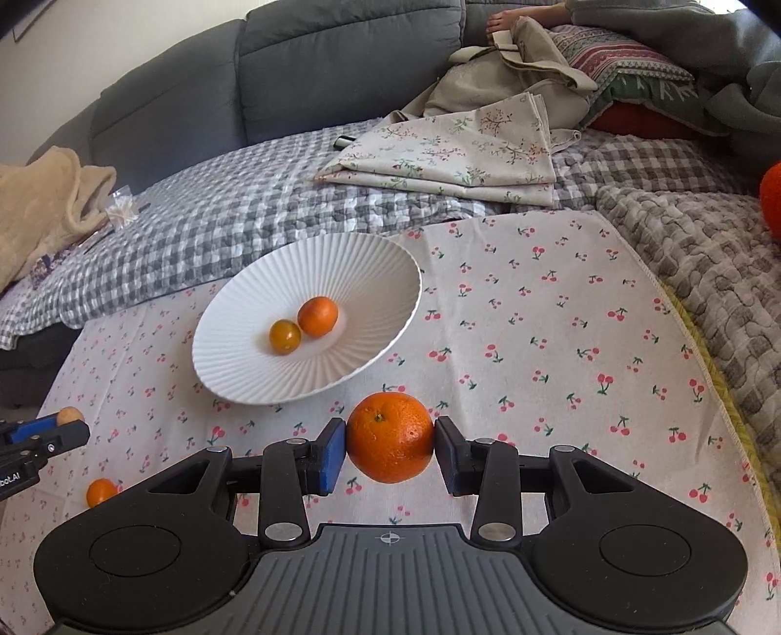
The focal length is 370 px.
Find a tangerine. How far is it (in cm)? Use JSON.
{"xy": [389, 428], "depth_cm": 12.7}
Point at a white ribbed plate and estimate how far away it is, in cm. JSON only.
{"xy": [367, 274], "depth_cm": 34.4}
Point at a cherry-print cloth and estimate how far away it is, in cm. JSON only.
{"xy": [541, 336], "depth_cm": 27.5}
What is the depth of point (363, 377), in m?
0.289
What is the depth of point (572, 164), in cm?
38.5
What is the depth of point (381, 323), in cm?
29.0
